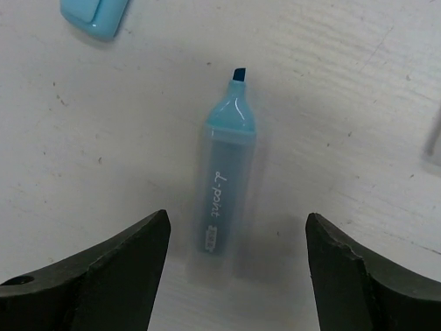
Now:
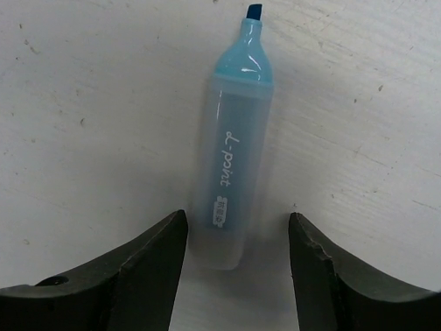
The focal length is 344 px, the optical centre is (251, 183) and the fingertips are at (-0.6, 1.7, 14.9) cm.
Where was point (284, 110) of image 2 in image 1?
[267, 153]
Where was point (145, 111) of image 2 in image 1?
[151, 152]
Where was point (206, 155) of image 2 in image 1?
[199, 190]
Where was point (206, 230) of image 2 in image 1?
[199, 253]
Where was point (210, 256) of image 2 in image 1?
[201, 275]
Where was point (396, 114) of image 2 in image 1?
[364, 156]
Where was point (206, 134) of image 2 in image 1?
[200, 172]
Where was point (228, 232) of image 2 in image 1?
[218, 256]
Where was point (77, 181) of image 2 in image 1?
[94, 209]
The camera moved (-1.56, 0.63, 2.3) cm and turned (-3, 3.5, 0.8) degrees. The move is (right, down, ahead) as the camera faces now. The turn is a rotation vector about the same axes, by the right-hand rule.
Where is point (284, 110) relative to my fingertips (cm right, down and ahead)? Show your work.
In image 1: (267, 153)
Lens distortion: small
With the camera's turn undone = (267, 153) rotated by (3, -3.5, -0.8) degrees = (245, 135)
Parallax in x = 245 − 284 = -39 px
Pixels from centre = 245 − 251 = -6 px
Depth = (focal length × move right − pixels from centre × move ahead) ÷ parallax = (344 × (-1.56) − (-6) × 2.3) ÷ (-39) = (-536.64 − (-13.8)) ÷ (-39) = -522.84 ÷ (-39) = 13.4 cm
Right of the camera = (x − centre x) × depth ÷ focal length = (284 − 251) × 13.4 ÷ 344 = 1.3 cm
Down from the camera = (y − centre y) × depth ÷ focal length = (110 − 183) × 13.4 ÷ 344 = -2.8 cm
Offset = (right, down, depth) − fingertips = (1.3, -2.8, 13.4) − (-0.6, 1.7, 14.9) = (1.9, -4.5, -1.5) cm
Between the fingers? no
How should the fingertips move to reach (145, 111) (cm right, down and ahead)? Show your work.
In image 1: (151, 152)
Lens distortion: small
With the camera's turn undone = (151, 152) rotated by (3, -3.5, -0.8) degrees = (127, 135)
Parallax in y = 135 − 111 = 24 px
Pixels from centre = 135 − 183 = -48 px
Depth = (focal length × move down − pixels from centre × move ahead) ÷ parallax = (344 × 0.63 − (-48) × 2.3) ÷ 24 = (216.72 − (-110.4)) ÷ 24 = 327.12 ÷ 24 = 13.6 cm
Right of the camera = (x − centre x) × depth ÷ focal length = (145 − 251) × 13.6 ÷ 344 = -4.2 cm
Down from the camera = (y − centre y) × depth ÷ focal length = (111 − 183) × 13.6 ÷ 344 = -2.8 cm
Offset = (right, down, depth) − fingertips = (-4.2, -2.8, 13.6) − (-0.6, 1.7, 14.9) = (-3.6, -4.5, -1.3) cm
Between the fingers? no
